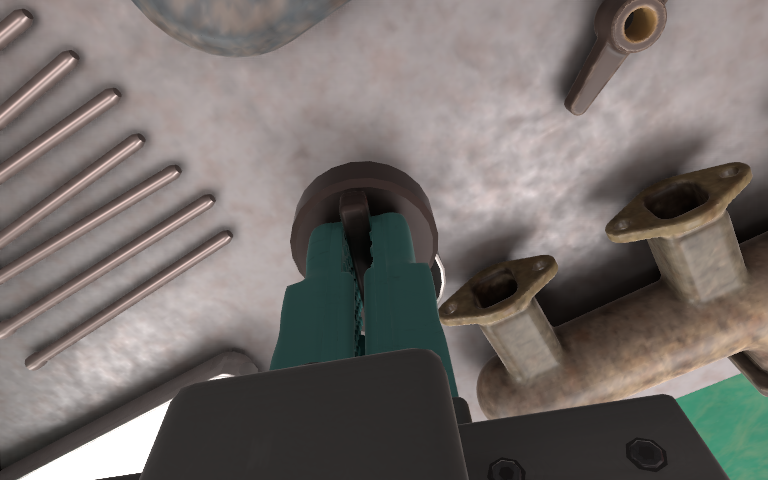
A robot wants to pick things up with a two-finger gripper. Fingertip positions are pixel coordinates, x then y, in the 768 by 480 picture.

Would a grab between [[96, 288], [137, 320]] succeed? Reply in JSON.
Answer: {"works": true}

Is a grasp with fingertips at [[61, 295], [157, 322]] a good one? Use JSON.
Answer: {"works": false, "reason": "blocked"}

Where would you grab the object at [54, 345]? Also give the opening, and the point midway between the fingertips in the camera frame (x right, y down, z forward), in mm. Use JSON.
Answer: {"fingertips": [[108, 285], [143, 313]], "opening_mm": 32, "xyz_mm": [-183, 42, 353]}

